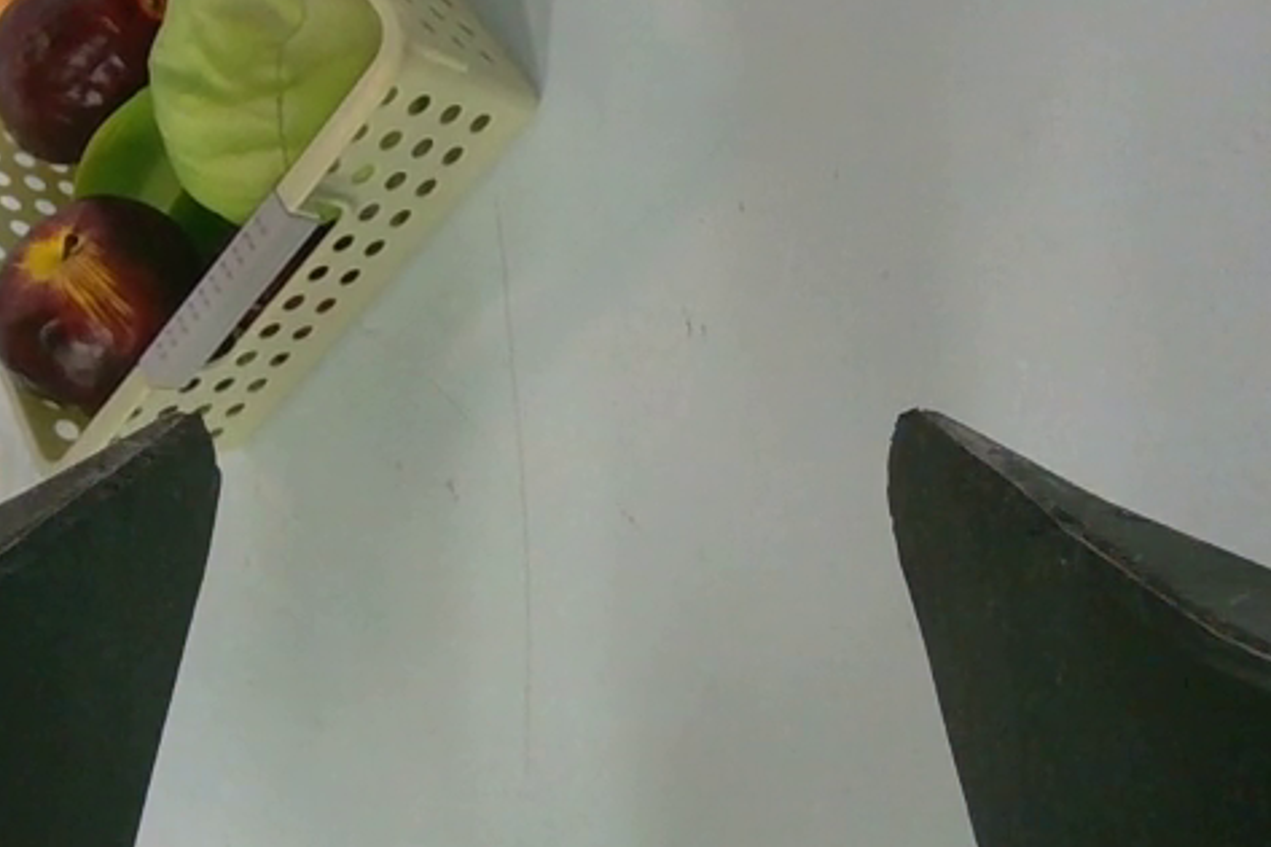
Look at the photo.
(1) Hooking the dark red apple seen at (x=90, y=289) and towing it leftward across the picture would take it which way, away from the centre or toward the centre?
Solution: away from the centre
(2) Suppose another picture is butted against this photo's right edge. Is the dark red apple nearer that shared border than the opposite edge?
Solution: no
